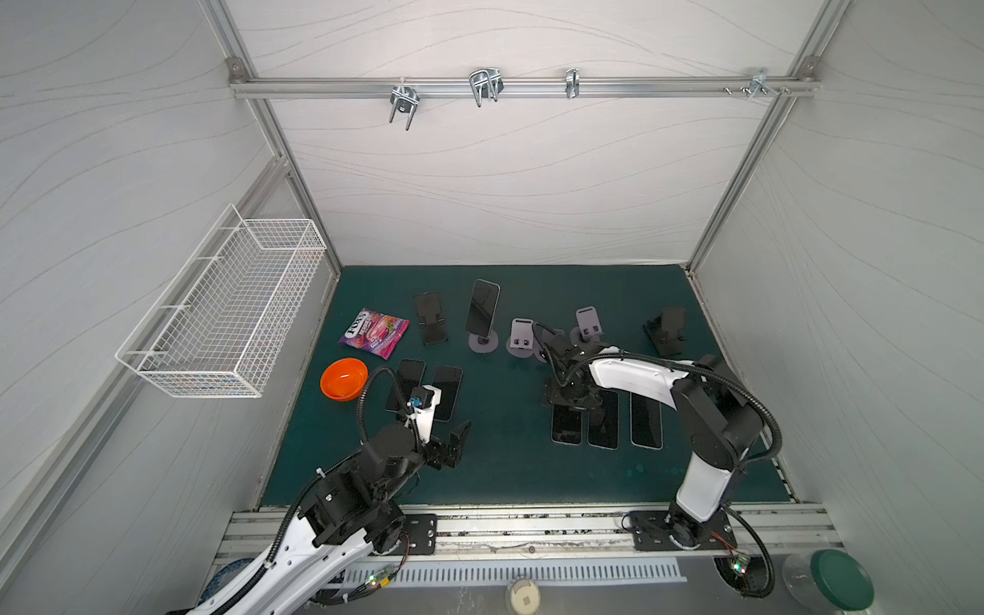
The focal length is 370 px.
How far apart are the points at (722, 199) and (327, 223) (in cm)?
116.4
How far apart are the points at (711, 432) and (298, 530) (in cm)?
56.9
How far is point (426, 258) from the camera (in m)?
1.231
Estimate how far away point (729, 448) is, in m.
0.480
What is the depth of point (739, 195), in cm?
104.3
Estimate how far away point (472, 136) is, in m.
0.939
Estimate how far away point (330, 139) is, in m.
0.935
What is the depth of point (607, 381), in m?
0.666
